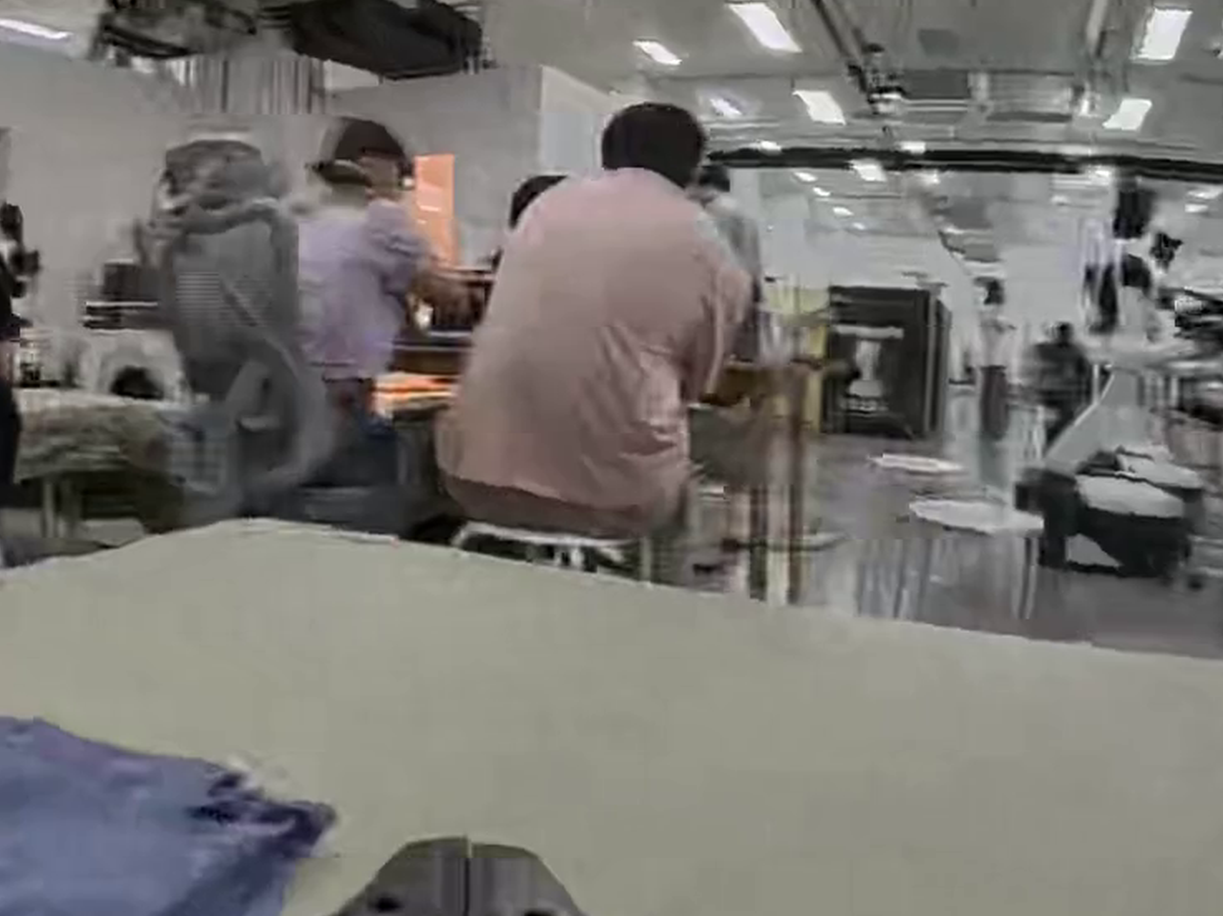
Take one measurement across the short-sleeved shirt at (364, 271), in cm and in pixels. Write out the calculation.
Actual size ~ 39.1 cm
Endpoints: (364, 203), (364, 380)
Size in the image = 380 - 203 = 177 px
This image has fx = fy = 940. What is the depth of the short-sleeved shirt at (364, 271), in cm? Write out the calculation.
Distance = focal length * actual size / size in the image = 940 * 39.1 / 177 = 207.6 cm
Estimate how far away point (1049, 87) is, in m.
7.035
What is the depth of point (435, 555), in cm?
125.7
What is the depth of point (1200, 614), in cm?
257.2
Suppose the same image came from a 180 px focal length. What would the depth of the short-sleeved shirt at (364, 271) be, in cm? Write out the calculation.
Distance = focal length * actual size / size in the image = 180 * 39.1 / 177 = 39.8 cm
